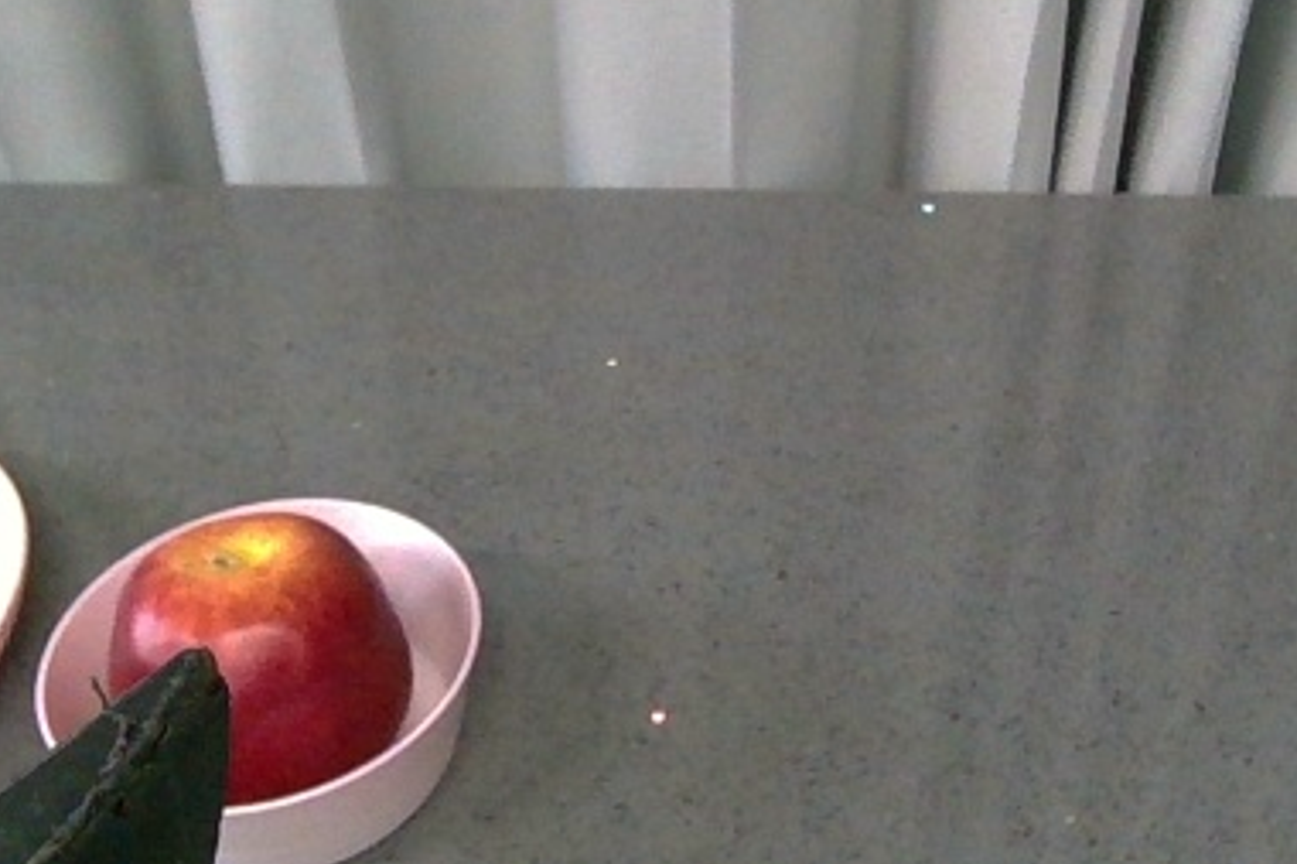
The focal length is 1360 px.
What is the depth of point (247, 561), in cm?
35.4
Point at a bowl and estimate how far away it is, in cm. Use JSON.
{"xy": [302, 831], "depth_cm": 33.8}
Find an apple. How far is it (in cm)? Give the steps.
Position in the image: (271, 589)
Edge pixels: (190, 527), (318, 783)
Apparent size = √((318 − 190)² + (783 − 527)²) = 286 px
Physical size ≈ 7.7 cm
Distance from the camera = focal length × physical size ÷ apparent size = 1360 × 7.7 ÷ 286 = 36.6 cm
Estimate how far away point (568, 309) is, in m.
0.62
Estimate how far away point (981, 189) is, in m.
0.73
